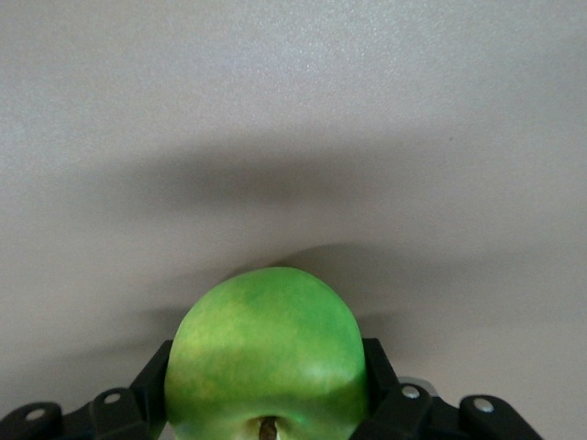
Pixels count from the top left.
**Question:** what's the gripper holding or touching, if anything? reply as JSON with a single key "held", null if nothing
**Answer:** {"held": "green apple"}

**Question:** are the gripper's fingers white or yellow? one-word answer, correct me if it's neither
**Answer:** Black

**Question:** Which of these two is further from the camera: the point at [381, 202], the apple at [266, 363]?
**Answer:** The point at [381, 202].

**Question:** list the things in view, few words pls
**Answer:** green apple, black gripper fingers, plain grey surface

